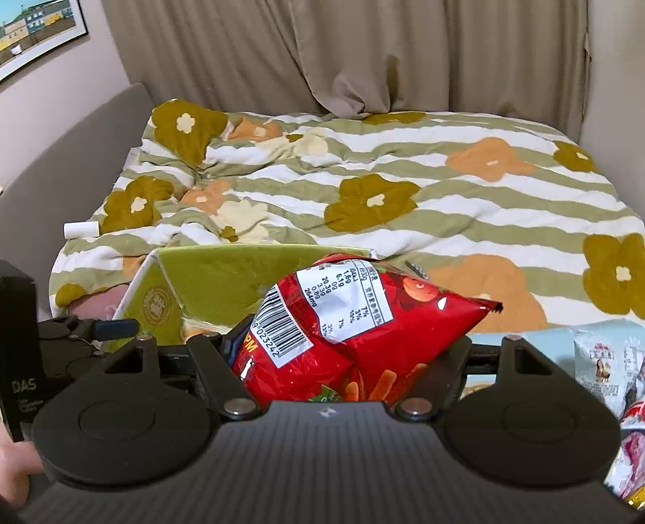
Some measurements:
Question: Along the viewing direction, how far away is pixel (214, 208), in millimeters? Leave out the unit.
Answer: 831

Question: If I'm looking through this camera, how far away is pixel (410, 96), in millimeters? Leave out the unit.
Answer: 1066

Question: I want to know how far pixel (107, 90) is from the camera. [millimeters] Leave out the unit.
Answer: 1000

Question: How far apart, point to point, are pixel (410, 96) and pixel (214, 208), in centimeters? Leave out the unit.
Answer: 86.5

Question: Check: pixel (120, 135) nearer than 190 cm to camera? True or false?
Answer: true

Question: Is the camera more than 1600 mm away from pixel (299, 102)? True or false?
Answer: false

